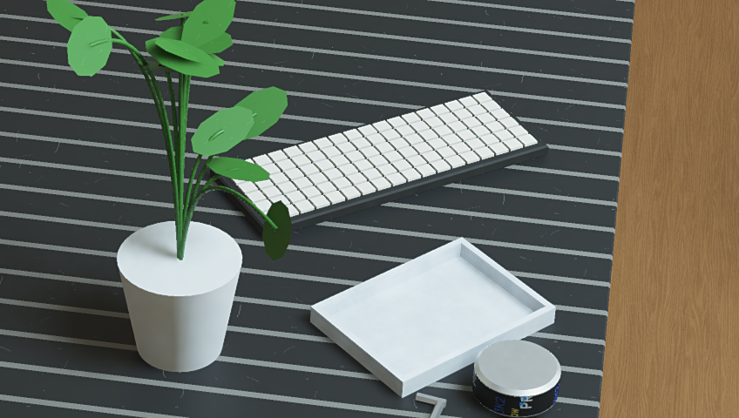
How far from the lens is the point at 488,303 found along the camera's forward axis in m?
2.494

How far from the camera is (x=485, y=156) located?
2686 millimetres

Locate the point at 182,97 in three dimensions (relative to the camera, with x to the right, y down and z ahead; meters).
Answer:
(-0.172, -0.102, 2.233)

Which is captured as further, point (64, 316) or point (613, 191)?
point (613, 191)

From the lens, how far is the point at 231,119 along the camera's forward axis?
231.9 cm

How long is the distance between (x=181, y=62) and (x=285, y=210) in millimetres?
165

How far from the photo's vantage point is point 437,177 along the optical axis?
2654mm

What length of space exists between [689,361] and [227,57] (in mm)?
1271

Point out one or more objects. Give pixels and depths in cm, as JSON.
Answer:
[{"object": "tray", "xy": [430, 315], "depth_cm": 247.4}, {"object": "can", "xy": [516, 378], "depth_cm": 234.9}]

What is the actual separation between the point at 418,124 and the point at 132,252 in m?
0.487

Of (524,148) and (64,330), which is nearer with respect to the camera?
(64,330)

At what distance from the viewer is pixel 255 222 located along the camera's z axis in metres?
2.580

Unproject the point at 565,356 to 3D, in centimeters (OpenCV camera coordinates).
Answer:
(19.6, 14.8, 243.5)

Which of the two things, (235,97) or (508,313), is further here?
(235,97)

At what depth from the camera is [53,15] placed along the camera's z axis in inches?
86.03

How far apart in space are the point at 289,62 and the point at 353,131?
183 millimetres

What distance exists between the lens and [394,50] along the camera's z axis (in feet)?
9.470

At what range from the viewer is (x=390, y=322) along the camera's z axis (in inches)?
96.91
